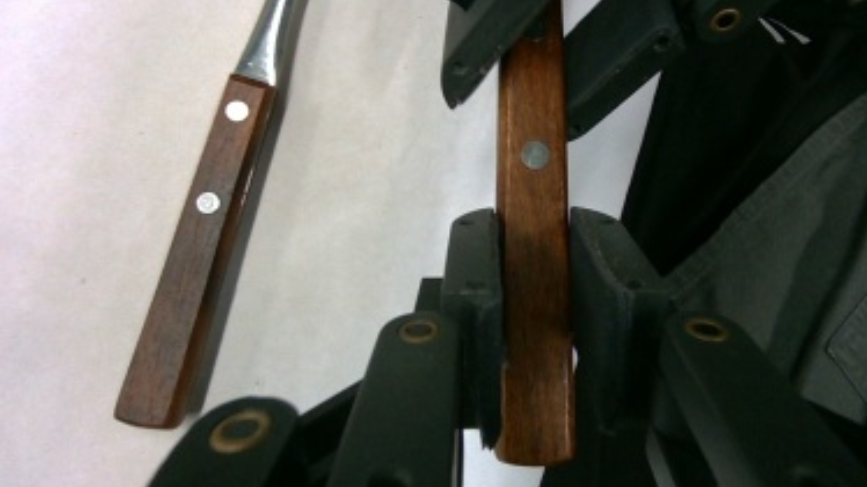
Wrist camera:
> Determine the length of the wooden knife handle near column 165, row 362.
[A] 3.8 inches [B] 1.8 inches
[A]
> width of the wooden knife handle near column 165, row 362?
0.6 inches
